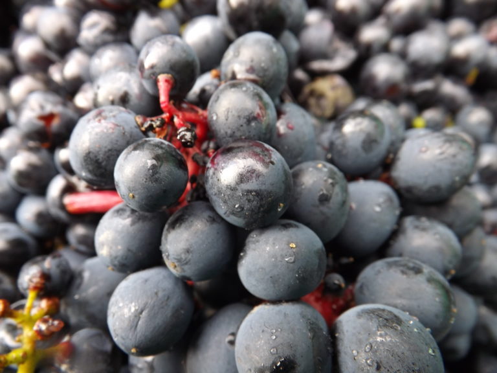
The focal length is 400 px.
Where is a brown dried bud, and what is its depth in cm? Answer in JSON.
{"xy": [47, 327], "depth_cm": 6.0}
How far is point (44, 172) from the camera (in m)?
0.08
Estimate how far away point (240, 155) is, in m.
0.05
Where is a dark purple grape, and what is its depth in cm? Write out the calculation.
Pixel: (383, 342)
Endpoints: (331, 332), (441, 355)
Apparent span = √((441 − 331)² + (355 − 332)²) = 112 px
Actual span ≈ 1.5 cm
Depth = focal length × actual span / apparent span = 400 × 1.5 / 112 = 5.4 cm
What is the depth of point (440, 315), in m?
0.06
